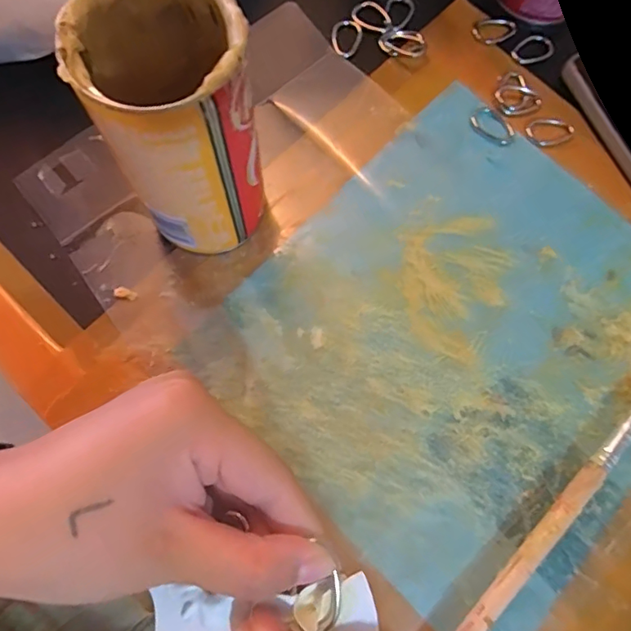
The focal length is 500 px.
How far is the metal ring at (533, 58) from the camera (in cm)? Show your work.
Opposite edges: (511, 51), (554, 51)
Actual size ≈ 2.8 cm
Size in the image = 554 − 511 = 43 px
Distance = focal length × actual size ÷ size in the image = 500 × 2.8 ÷ 43 = 32.6 cm
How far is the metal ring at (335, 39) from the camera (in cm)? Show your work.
Opposite edges: (346, 19), (346, 59)
Actual size ≈ 2.6 cm
Size in the image = 59 − 19 = 40 px
Distance = focal length × actual size ÷ size in the image = 500 × 2.6 ÷ 40 = 32.5 cm
